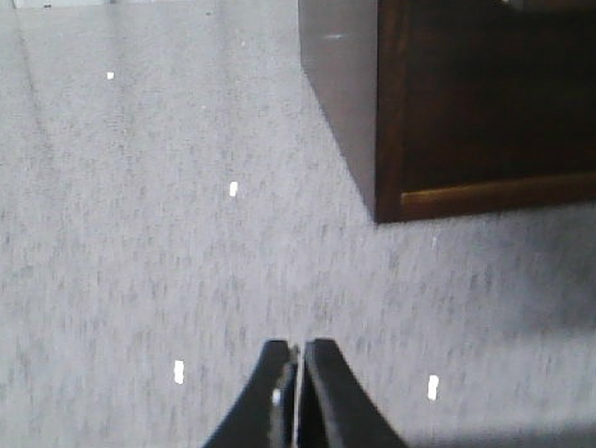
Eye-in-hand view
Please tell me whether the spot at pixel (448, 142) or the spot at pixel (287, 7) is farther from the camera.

the spot at pixel (287, 7)

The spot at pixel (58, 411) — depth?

19.8 cm

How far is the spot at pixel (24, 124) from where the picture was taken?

40.3 cm

